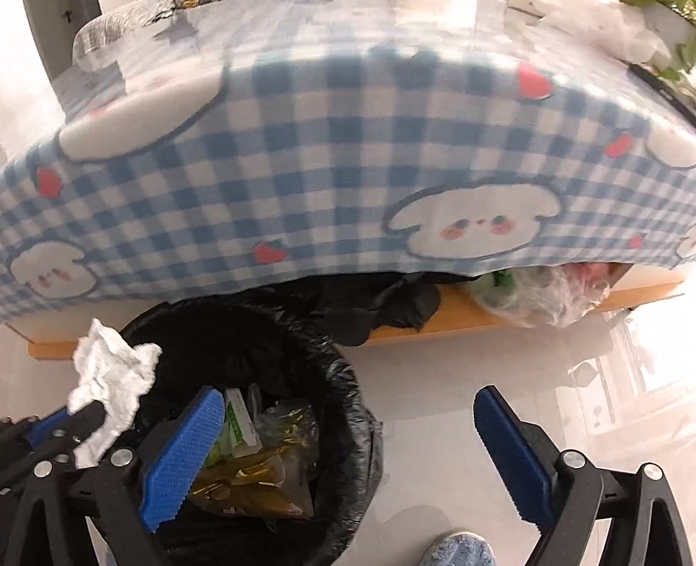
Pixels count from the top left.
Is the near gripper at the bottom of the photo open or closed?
The near gripper is open.
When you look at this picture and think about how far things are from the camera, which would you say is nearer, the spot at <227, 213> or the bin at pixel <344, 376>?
spot at <227, 213>
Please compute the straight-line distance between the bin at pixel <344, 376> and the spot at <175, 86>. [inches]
8
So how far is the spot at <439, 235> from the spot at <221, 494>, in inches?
14
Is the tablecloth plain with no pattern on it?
No, it has a blue and white check with cartoon animal faces and small red shapes.
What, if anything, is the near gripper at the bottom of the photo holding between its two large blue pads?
It is not holding anything between its two large blue pads.
